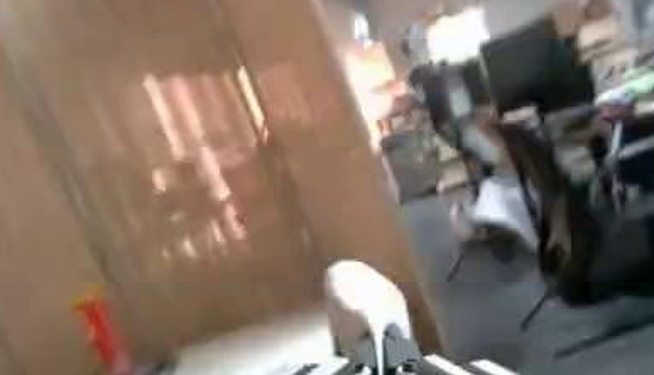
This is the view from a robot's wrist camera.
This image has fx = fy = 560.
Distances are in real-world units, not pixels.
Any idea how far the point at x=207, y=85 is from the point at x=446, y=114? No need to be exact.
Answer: 236cm
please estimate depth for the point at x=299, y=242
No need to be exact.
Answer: 130cm
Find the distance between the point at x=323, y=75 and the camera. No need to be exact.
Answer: 113cm
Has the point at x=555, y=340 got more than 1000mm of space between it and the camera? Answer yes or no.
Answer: yes
